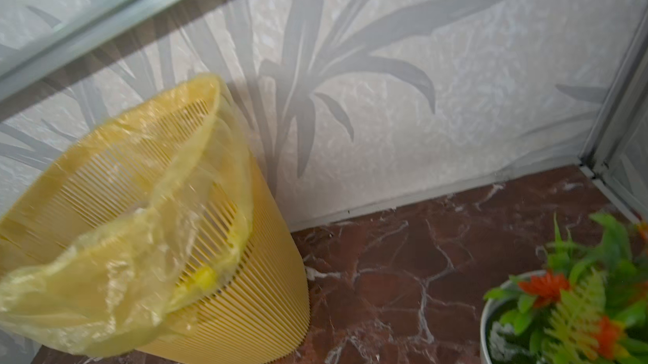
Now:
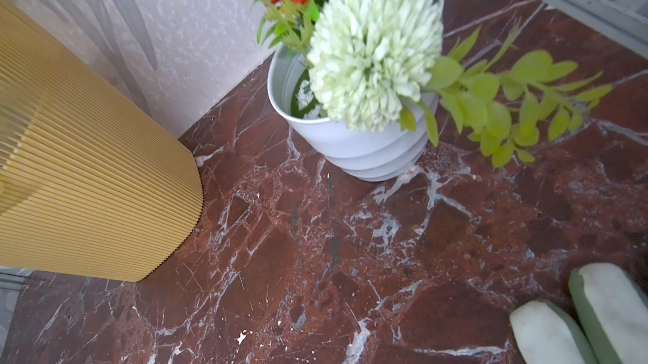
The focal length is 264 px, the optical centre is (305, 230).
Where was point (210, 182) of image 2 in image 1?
[319, 305]
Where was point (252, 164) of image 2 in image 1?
[374, 316]
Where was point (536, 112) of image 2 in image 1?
out of view
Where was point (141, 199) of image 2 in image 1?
[275, 328]
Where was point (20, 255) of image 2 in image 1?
[157, 352]
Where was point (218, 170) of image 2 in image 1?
[331, 297]
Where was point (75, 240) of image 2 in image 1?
[207, 350]
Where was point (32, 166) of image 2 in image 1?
[226, 305]
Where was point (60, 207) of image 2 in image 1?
[220, 332]
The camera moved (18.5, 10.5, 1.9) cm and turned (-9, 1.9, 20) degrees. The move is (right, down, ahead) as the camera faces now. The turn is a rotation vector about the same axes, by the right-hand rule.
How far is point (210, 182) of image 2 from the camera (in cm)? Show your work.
Match in image 1: (319, 305)
Lens distortion: small
With the camera's turn undone = (319, 305) rotated by (9, -1.9, -20) degrees = (327, 255)
Parallax in x = 327 - 210 = 117 px
Pixels from centre = 327 - 305 = 22 px
Depth = (focal length * move right - pixels from centre * move ahead) / parallax = (264 * 18.5 - 22 * 1.9) / 117 = (4884 - 41.8) / 117 = 4842.2 / 117 = 41.4 cm
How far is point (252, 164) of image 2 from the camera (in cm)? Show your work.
Match in image 1: (374, 316)
Lens distortion: small
With the camera's turn undone = (374, 316) rotated by (9, -1.9, -20) degrees = (380, 246)
Parallax in x = 380 - 252 = 128 px
Pixels from centre = 380 - 305 = 75 px
Depth = (focal length * move right - pixels from centre * move ahead) / parallax = (264 * 18.5 - 75 * 1.9) / 128 = (4884 - 142.5) / 128 = 4741.5 / 128 = 37.0 cm
